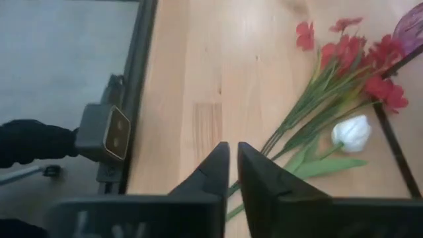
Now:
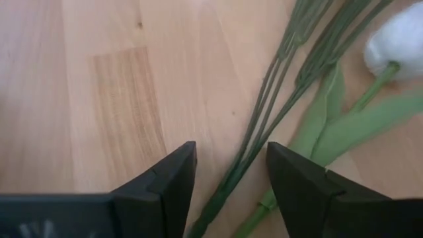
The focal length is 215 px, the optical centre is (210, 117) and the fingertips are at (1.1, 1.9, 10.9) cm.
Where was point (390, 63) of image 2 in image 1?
[340, 142]
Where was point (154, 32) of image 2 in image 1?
[226, 97]
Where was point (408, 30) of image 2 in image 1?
[349, 130]
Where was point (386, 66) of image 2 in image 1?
[339, 144]
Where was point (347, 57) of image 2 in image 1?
[324, 132]
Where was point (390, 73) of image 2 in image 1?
[338, 147]
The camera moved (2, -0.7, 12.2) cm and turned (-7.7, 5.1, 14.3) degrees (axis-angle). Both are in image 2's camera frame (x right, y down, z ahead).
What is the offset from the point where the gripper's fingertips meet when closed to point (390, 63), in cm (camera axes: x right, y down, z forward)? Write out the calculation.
Match in image 1: (340, 142)
Lens distortion: small
Corrected for the turn = (340, 142) rotated by (7.7, -5.1, -14.3) degrees = (314, 84)
Disparity in x = 314 - 390 = -76 px
Pixels from centre = 314 - 210 = 104 px
Depth = (focal length * move right - pixels from centre * move ahead) / disparity = (215 * 2 - 104 * 12.2) / (-76) = (430 - 1268.8) / (-76) = -838.8 / (-76) = 11.0 cm
Right of the camera = (x - centre x) * depth / focal length = (390 - 210) * 11.0 / 215 = 9.2 cm
Down from the camera = (y - centre y) * depth / focal length = (63 - 117) * 11.0 / 215 = -2.8 cm
From the fingertips = (right, down, depth) - fingertips = (9.2, -2.8, 11.0) - (1.1, 1.9, 10.9) = (8.1, -4.7, 0.1) cm
Between the fingers? no
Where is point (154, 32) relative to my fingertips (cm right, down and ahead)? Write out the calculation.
Match in image 1: (226, 97)
Lens distortion: small
Corrected for the turn = (226, 97) rotated by (7.7, -5.1, -14.3) degrees = (198, 67)
Disparity in x = 198 - 154 = 44 px
Pixels from centre = 198 - 210 = -12 px
Depth = (focal length * move right - pixels from centre * move ahead) / disparity = (215 * 2 - (-12) * 12.2) / 44 = (430 - (-146.4)) / 44 = 576.4 / 44 = 13.1 cm
Right of the camera = (x - centre x) * depth / focal length = (154 - 210) * 13.1 / 215 = -3.4 cm
Down from the camera = (y - centre y) * depth / focal length = (32 - 117) * 13.1 / 215 = -5.2 cm
From the fingertips = (right, down, depth) - fingertips = (-3.4, -5.2, 13.1) - (1.1, 1.9, 10.9) = (-4.5, -7.1, 2.2) cm
Between the fingers? no
